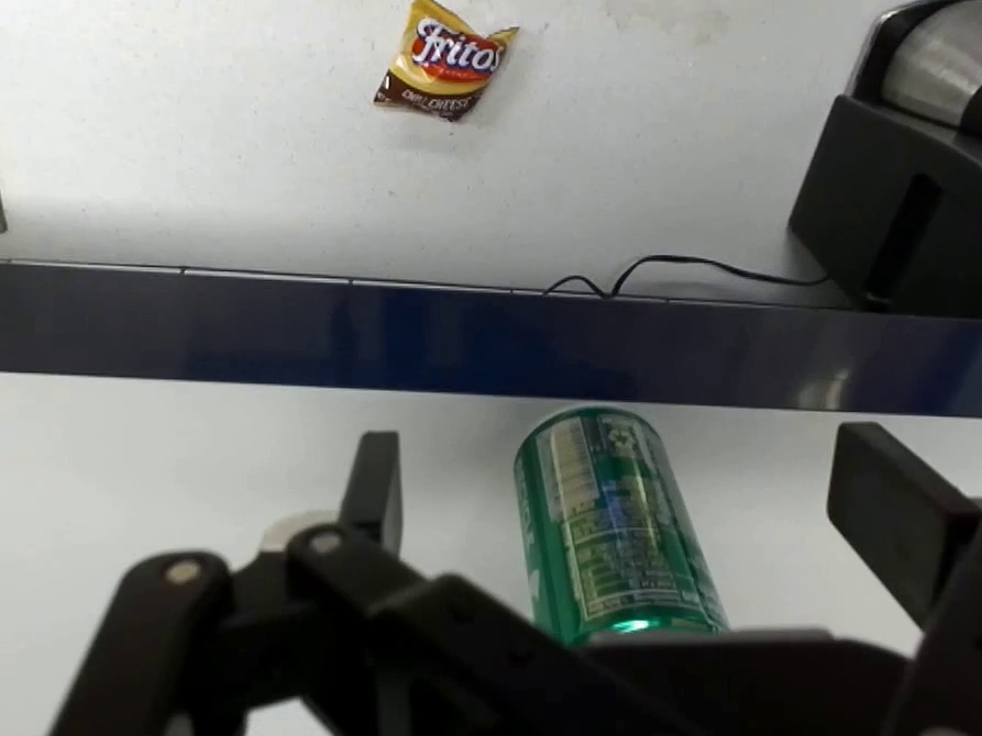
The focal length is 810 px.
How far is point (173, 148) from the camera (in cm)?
88.7
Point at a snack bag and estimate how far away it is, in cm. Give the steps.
Location: (444, 65)
Edges: (426, 112), (463, 21)
Span in pixels = sqrt((463 - 426)^2 + (112 - 21)^2) = 98 px
True span: about 9.6 cm
Distance = focal length * true span / span in pixels = 810 * 9.6 / 98 = 79.3 cm
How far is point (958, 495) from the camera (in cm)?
12.8
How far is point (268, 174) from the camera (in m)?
0.907
